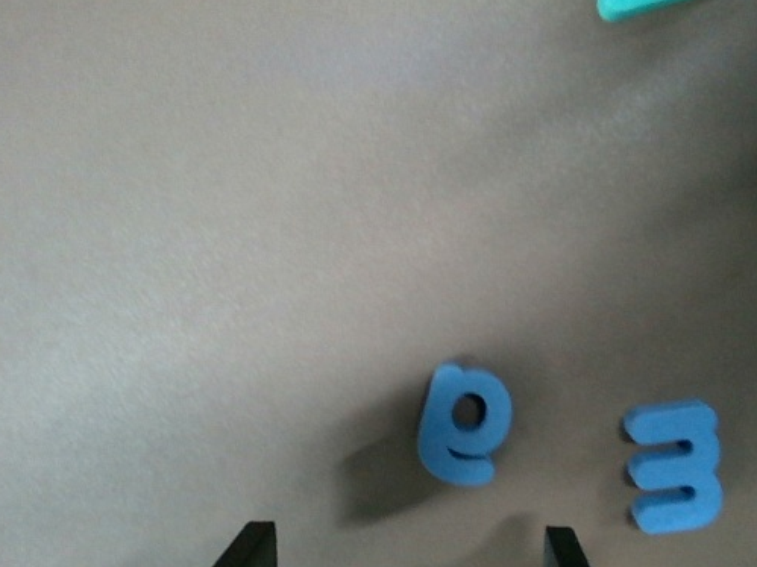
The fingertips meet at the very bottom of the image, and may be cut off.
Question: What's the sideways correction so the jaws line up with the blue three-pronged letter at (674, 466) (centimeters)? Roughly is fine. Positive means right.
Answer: +7

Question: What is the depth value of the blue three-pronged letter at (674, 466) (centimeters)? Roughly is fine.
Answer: 17

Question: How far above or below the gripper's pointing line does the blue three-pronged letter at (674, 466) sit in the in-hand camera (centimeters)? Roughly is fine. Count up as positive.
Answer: +3

